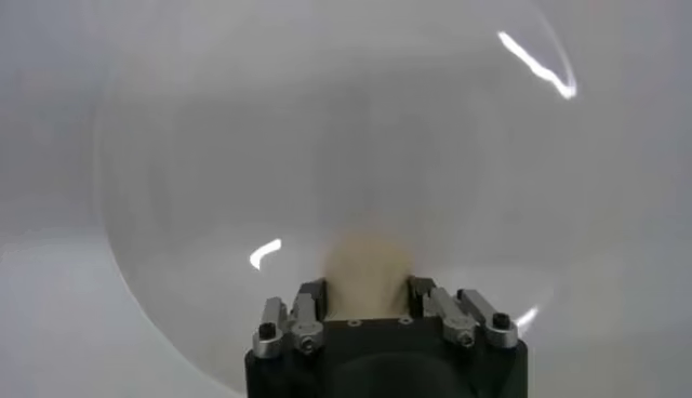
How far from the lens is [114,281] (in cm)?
22.9

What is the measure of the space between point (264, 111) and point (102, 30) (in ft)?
0.367

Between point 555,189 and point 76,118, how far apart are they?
13.21 inches

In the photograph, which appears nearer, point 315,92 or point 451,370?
point 451,370

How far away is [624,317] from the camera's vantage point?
0.293m

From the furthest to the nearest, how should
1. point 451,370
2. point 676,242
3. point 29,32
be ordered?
point 676,242, point 29,32, point 451,370

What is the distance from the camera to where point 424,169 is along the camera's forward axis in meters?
0.255

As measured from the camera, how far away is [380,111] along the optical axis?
248 mm

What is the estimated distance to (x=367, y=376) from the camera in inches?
5.11

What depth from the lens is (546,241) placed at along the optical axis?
0.889 ft

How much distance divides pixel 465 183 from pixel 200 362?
222mm

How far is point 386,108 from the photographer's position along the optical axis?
0.248 m

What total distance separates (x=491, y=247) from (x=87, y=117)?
0.289 m

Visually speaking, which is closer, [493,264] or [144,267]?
[144,267]

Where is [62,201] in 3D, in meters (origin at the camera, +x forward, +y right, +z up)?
(0.223, -0.181, 0.002)

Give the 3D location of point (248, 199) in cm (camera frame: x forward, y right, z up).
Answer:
(23.7, -6.7, 0.4)

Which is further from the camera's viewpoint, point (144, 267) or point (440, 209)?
point (440, 209)

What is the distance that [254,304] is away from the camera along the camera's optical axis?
241 millimetres

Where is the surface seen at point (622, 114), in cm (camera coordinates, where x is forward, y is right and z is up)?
(28.0, 21.8, 7.3)

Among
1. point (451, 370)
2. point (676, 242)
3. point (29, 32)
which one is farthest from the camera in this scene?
point (676, 242)

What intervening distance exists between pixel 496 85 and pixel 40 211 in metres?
0.316

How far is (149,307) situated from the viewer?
23.2 cm

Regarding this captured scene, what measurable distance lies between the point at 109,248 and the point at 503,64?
297 mm
